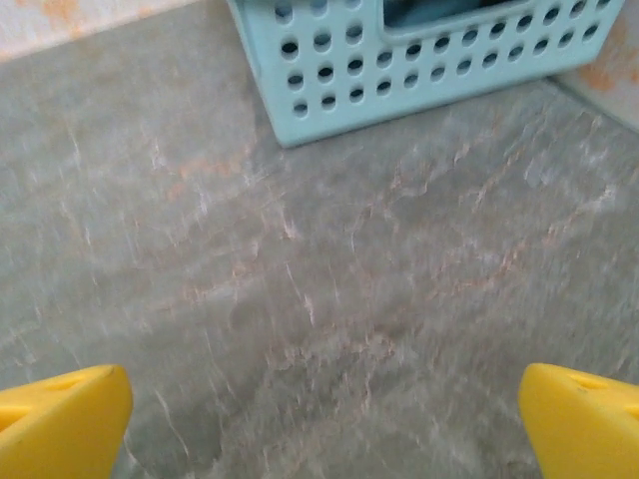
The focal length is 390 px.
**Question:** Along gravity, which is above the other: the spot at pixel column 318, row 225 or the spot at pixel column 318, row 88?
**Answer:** It's the spot at pixel column 318, row 88.

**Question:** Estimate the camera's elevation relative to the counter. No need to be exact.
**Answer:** The camera is at 14 centimetres.

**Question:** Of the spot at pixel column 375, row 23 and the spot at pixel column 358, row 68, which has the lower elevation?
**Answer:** The spot at pixel column 358, row 68 is lower.

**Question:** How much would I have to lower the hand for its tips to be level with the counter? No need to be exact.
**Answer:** The drop is 4 centimetres.

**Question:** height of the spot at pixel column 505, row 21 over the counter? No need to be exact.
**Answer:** Its height is 4 centimetres.

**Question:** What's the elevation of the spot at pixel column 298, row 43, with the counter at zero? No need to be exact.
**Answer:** It's 6 centimetres up.

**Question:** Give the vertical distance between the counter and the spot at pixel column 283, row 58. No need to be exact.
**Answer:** It's 5 centimetres up.

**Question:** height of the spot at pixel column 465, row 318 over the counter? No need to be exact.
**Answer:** It's 0 centimetres up.

